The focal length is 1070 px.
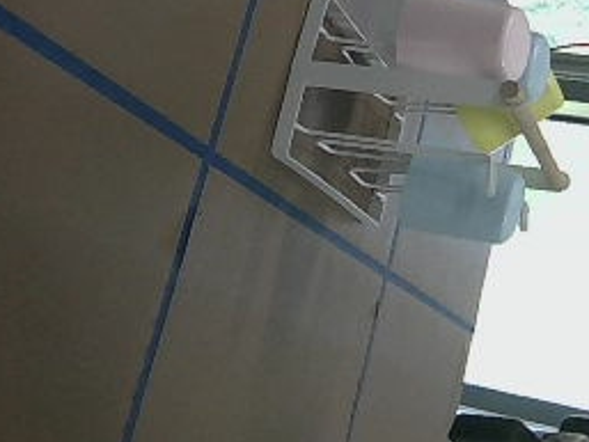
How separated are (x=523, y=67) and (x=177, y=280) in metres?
0.298

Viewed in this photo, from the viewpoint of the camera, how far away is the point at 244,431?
82.9 centimetres

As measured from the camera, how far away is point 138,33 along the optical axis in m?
0.610

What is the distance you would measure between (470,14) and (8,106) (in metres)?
0.370

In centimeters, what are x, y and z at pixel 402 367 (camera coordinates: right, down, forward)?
(11.7, 15.8, 116.4)

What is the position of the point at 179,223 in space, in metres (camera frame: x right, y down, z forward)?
(-0.072, 0.001, 0.687)

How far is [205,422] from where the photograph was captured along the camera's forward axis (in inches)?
30.23

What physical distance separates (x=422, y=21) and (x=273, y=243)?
0.664 feet

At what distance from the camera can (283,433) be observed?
0.899m

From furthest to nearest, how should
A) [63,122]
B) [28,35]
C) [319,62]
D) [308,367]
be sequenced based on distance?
[308,367], [319,62], [63,122], [28,35]

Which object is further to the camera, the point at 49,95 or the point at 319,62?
the point at 319,62

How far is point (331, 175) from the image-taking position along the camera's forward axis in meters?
0.891

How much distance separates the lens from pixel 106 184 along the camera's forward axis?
1.999 ft

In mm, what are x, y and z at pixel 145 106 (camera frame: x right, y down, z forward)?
(-87, -67, 628)

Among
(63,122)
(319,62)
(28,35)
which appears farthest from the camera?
(319,62)

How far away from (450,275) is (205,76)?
2.171 feet

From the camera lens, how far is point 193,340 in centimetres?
73.3

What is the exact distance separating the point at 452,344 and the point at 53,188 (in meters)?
0.851

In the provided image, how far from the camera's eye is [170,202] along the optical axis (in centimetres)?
67.4

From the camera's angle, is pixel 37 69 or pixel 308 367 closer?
pixel 37 69

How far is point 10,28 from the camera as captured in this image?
1.686 feet
